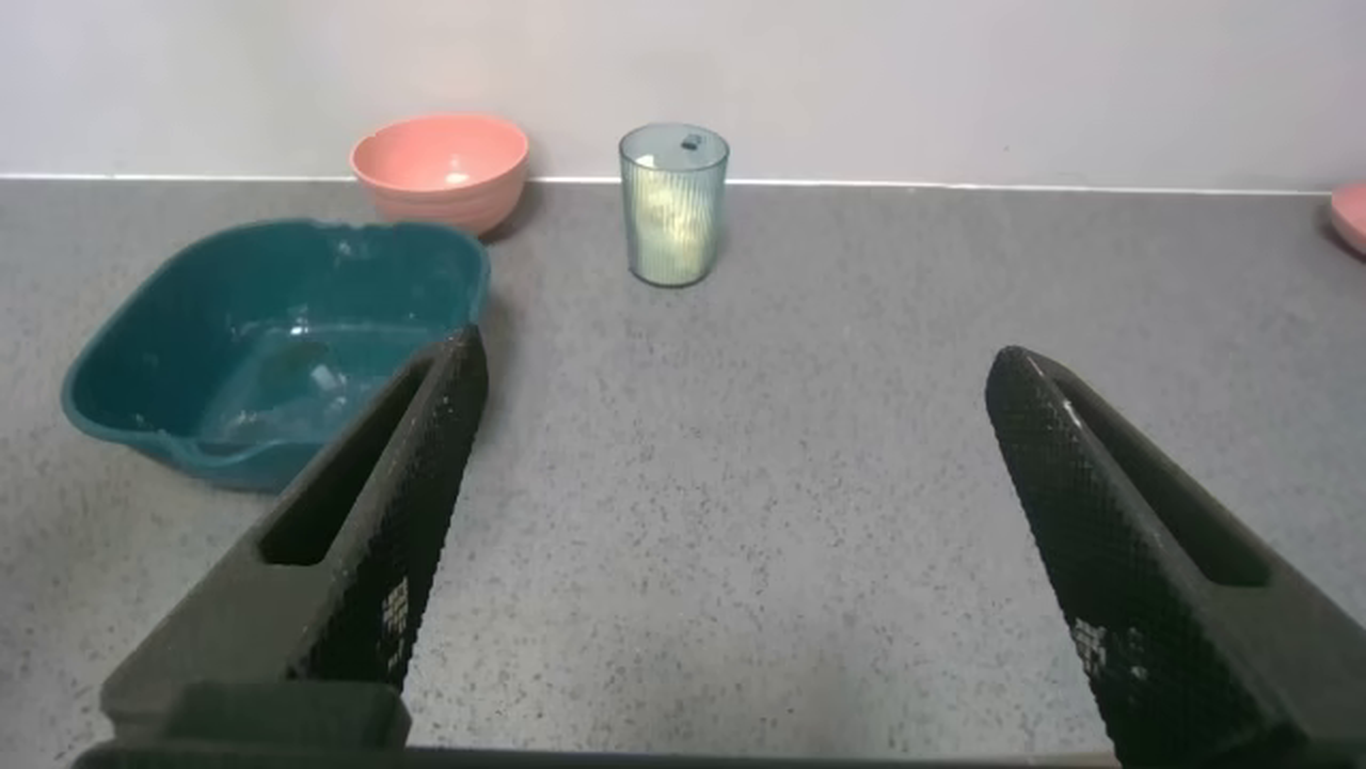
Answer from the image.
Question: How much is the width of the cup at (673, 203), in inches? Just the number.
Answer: 2.9

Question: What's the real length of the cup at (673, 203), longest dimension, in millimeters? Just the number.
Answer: 132

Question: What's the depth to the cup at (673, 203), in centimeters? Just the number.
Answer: 51.7

